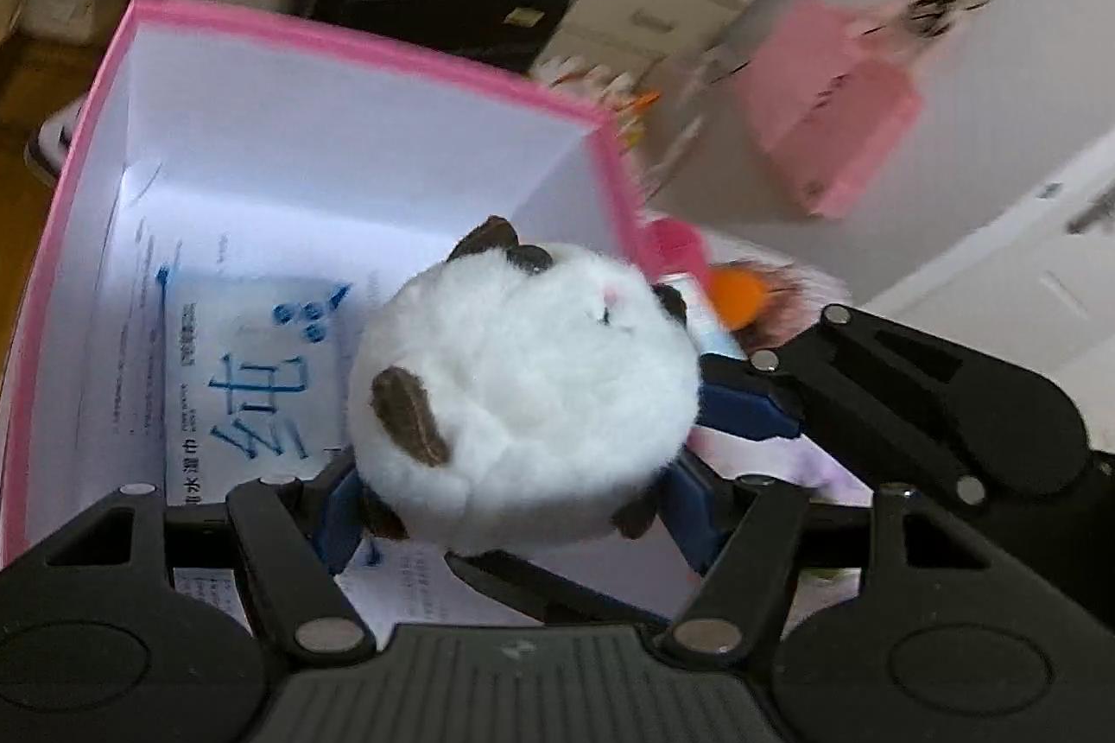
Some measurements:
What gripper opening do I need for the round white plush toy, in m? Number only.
0.060

